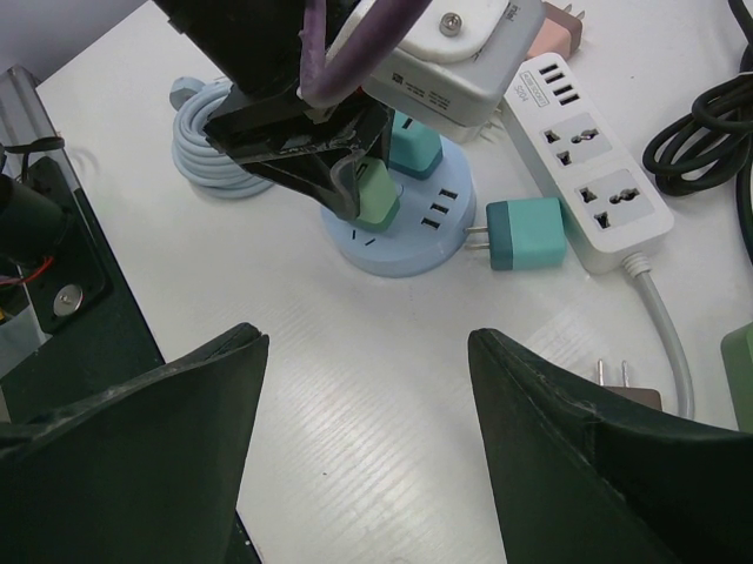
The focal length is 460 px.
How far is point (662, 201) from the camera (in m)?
0.266
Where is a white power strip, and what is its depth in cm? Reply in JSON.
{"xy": [588, 176], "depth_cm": 28.3}
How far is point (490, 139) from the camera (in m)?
0.346
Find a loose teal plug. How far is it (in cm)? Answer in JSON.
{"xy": [526, 233], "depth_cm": 28.4}
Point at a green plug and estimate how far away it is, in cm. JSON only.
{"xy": [377, 197], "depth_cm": 27.4}
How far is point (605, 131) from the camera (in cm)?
29.2
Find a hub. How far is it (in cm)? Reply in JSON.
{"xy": [406, 241], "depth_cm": 30.3}
